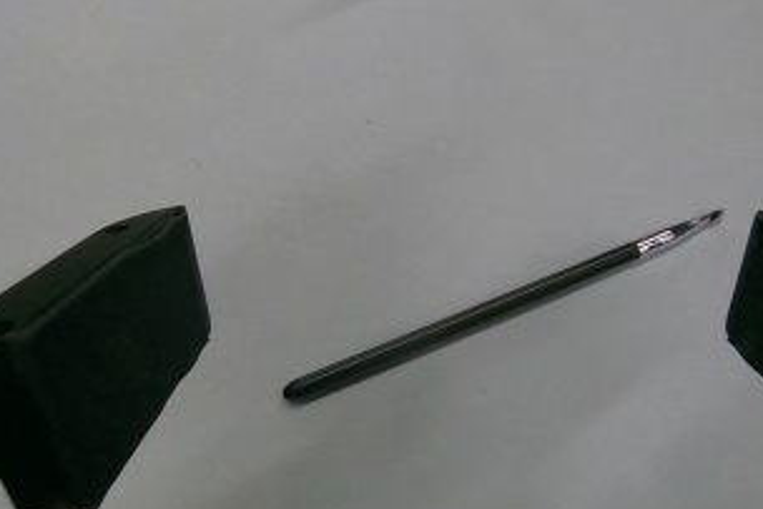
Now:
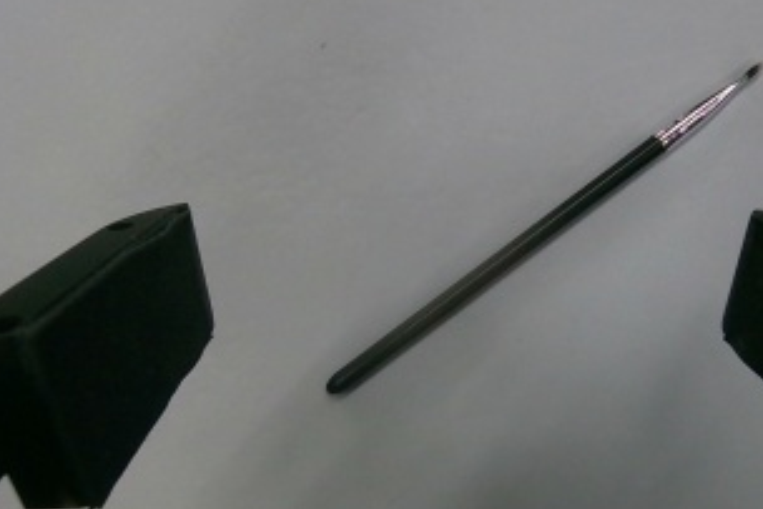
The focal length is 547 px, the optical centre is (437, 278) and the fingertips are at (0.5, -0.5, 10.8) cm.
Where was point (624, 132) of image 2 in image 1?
[605, 237]
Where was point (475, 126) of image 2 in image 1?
[479, 205]
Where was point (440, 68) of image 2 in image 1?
[460, 159]
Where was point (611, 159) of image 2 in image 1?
[593, 253]
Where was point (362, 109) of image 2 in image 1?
[387, 172]
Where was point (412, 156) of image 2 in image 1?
[420, 216]
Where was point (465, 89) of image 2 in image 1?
[477, 177]
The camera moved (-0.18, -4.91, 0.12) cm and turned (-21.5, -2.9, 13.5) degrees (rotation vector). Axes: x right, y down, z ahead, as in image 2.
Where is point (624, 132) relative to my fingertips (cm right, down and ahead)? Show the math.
Match in image 1: (605, 237)
Lens distortion: small
Without the rotation = (605, 237) rotated by (21.5, 2.9, -13.5) degrees = (616, -37)
Parallax in y = -37 - 132 = -169 px
Pixels from centre = -37 - 278 = -315 px
Depth = (focal length × move down - pixels from centre × move ahead) / parallax = (547 × (-4.91) - (-315) × 0.12) / (-169) = (-2685.77 - (-37.8)) / (-169) = -2647.97 / (-169) = 15.7 cm
Right of the camera = (x - centre x) × depth / focal length = (624 - 437) × 15.7 / 547 = 5.4 cm
Down from the camera = (y - centre y) × depth / focal length = (132 - 278) × 15.7 / 547 = -4.2 cm
From the fingertips = (right, down, depth) - fingertips = (5.4, -4.2, 15.7) - (0.5, -0.5, 10.8) = (4.9, -3.7, 4.9) cm
If I closed now, would that point be between the fingertips? no
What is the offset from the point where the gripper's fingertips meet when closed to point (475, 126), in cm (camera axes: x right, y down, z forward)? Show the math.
Match in image 1: (479, 205)
Lens distortion: small
Without the rotation = (479, 205) rotated by (21.5, 2.9, -13.5) degrees = (467, -39)
Parallax in y = -39 - 126 = -165 px
Pixels from centre = -39 - 278 = -317 px
Depth = (focal length × move down - pixels from centre × move ahead) / parallax = (547 × (-4.91) - (-317) × 0.12) / (-165) = (-2685.77 - (-38.04)) / (-165) = -2647.73 / (-165) = 16.0 cm
Right of the camera = (x - centre x) × depth / focal length = (475 - 437) × 16.0 / 547 = 1.1 cm
Down from the camera = (y - centre y) × depth / focal length = (126 - 278) × 16.0 / 547 = -4.4 cm
From the fingertips = (right, down, depth) - fingertips = (1.1, -4.4, 16.0) - (0.5, -0.5, 10.8) = (0.6, -3.9, 5.2) cm
If I closed now, would that point be between the fingertips? no
